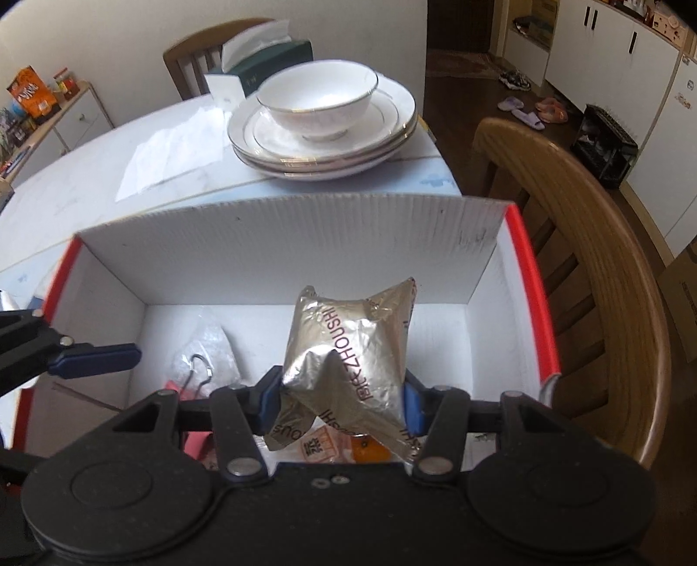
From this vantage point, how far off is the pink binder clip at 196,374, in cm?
20.7 centimeters
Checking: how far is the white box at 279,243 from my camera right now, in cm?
18.3 centimeters
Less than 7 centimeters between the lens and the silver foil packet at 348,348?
no
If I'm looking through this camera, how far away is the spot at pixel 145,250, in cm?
18.1 centimeters
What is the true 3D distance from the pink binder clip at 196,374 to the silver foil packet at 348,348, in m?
0.142 meters
